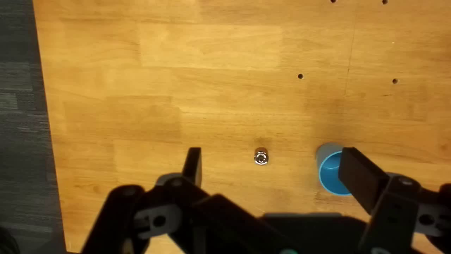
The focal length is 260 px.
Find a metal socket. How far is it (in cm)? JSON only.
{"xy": [260, 157], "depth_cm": 47.7}
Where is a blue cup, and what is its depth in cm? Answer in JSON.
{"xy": [328, 156], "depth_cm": 40.9}
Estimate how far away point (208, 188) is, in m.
0.538
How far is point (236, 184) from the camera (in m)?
0.528
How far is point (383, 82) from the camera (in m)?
0.444
